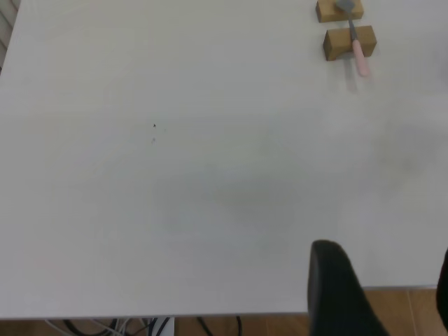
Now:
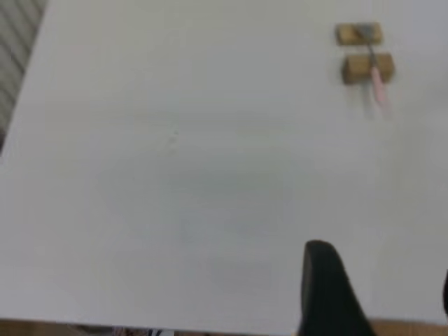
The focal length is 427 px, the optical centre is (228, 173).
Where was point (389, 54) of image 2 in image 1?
[370, 27]
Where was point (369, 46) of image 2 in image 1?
[350, 20]
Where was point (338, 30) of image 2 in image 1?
[319, 7]
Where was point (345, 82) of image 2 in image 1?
[327, 59]
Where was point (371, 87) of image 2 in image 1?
[353, 61]
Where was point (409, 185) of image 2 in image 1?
[397, 155]
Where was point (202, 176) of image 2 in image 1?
[191, 161]
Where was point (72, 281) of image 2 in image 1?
[67, 274]
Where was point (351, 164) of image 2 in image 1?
[339, 138]
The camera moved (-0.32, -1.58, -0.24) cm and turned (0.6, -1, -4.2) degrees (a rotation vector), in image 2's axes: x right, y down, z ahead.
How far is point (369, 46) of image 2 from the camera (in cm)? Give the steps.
Match in image 1: (350, 20)
Lens distortion: small
Corrected for the turn = (350, 20) rotated by (-0.6, 1, 4.2) degrees = (368, 34)
Parallax in y = 34 - 46 = -12 px
Pixels from centre = 34 - 173 = -139 px
Depth = (focal length × move down - pixels from centre × move ahead) / parallax = (427 × (-1.58) - (-139) × (-0.24)) / (-12) = (-674.66 - 33.36) / (-12) = -708.02 / (-12) = 59.0 cm
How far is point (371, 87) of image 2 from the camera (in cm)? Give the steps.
Match in image 1: (353, 61)
Lens distortion: small
Corrected for the turn = (353, 61) rotated by (-0.6, 1, 4.2) degrees = (369, 75)
Parallax in y = 75 - 87 = -12 px
Pixels from centre = 75 - 173 = -98 px
Depth = (focal length × move down - pixels from centre × move ahead) / parallax = (427 × (-1.58) - (-98) × (-0.24)) / (-12) = (-674.66 - 23.52) / (-12) = -698.18 / (-12) = 58.2 cm
